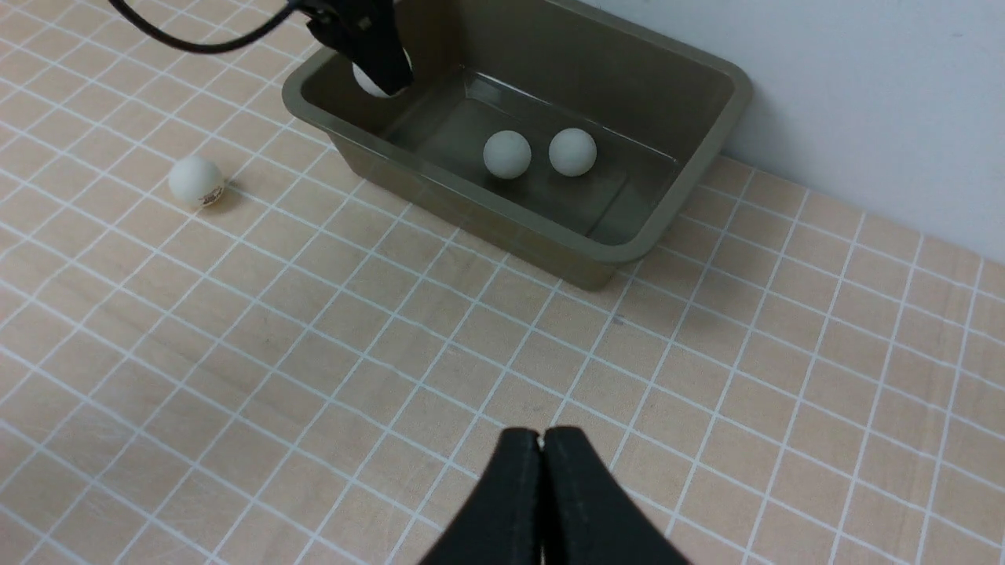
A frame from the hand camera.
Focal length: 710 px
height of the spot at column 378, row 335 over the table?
approximately 0.0 centimeters

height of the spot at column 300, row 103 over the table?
approximately 9.0 centimeters

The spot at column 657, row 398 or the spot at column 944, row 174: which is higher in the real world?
the spot at column 944, row 174

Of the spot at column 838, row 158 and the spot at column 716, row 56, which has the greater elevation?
the spot at column 716, row 56

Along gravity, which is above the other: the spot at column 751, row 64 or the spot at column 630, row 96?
the spot at column 751, row 64

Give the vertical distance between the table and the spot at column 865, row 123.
approximately 7.5 centimeters

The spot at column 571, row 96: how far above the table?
approximately 1.7 centimeters

